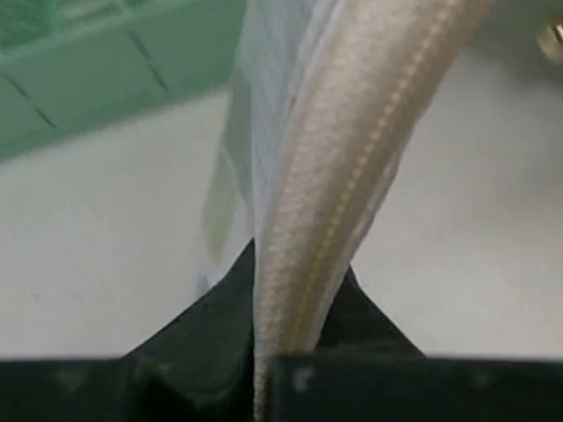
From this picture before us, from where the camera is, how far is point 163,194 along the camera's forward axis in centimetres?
46.0

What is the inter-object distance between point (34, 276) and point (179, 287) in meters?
0.096

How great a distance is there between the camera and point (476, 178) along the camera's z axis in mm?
422

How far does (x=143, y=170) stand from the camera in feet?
1.548

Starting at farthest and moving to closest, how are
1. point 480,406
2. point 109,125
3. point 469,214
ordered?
1. point 109,125
2. point 469,214
3. point 480,406

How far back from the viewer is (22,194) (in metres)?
0.482

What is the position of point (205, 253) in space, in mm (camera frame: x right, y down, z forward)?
(-46, 26, 437)

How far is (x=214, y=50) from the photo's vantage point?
1.470 ft

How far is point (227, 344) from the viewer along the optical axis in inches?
3.40

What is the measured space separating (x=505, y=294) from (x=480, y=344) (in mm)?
32

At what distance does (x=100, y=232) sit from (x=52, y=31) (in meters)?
0.178

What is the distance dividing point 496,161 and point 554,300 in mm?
93

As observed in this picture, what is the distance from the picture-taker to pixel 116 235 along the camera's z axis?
45.4 cm

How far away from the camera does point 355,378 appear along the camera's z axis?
0.112 feet

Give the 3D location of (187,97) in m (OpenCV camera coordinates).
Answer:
(-0.064, -0.079, 0.482)

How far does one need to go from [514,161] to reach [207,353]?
1.225 ft

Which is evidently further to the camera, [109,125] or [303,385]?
[109,125]

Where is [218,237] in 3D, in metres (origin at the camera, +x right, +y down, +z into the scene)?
(-0.039, 0.016, 0.441)

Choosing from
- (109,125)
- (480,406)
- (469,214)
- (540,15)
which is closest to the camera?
(480,406)

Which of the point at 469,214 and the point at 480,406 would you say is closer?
the point at 480,406

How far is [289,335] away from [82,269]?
382mm

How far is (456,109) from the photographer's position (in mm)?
445
